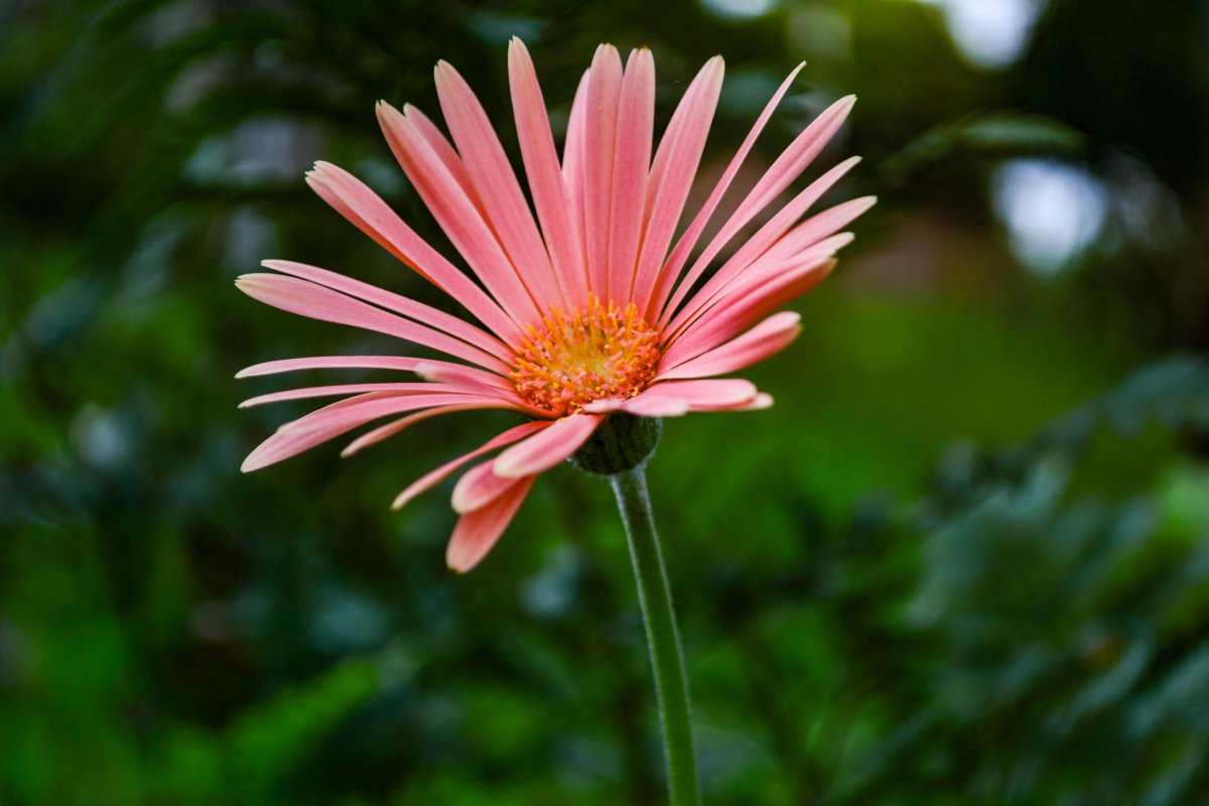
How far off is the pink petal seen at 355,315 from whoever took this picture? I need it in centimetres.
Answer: approx. 20.4 cm
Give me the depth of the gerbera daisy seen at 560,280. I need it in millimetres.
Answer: approx. 223 mm
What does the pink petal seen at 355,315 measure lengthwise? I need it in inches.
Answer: approx. 1.5 in
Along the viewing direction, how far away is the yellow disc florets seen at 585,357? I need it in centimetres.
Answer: approx. 23.0 cm
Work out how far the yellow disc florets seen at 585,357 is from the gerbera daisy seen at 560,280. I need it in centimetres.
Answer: approx. 1.4 cm
